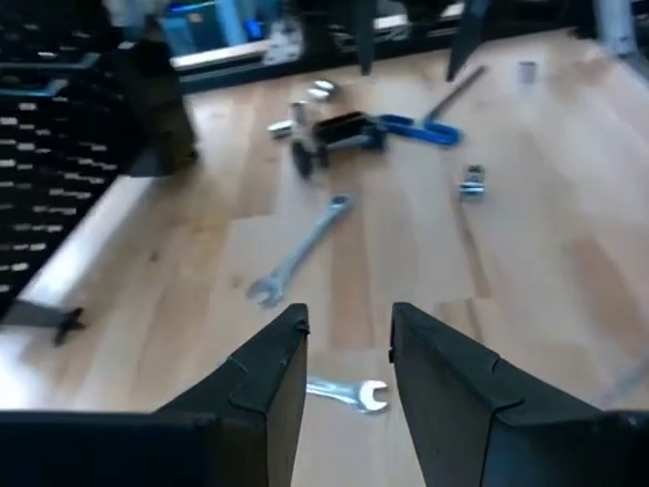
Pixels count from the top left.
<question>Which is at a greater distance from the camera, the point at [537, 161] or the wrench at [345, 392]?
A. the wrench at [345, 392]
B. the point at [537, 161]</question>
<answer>B.</answer>
